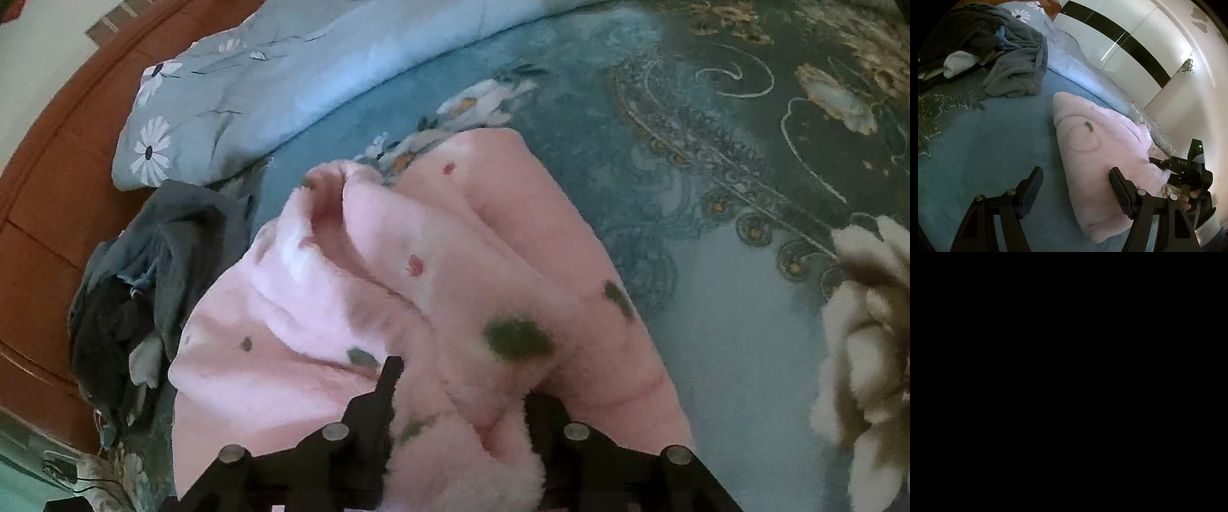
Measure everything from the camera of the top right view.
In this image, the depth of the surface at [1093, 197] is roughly 3.8 inches.
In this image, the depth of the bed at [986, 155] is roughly 4.5 inches.
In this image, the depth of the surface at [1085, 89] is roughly 19.4 inches.
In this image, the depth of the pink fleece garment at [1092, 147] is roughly 5.1 inches.
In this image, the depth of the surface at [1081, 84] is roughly 18.9 inches.
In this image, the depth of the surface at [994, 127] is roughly 5.7 inches.
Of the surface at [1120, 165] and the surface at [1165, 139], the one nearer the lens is the surface at [1120, 165].
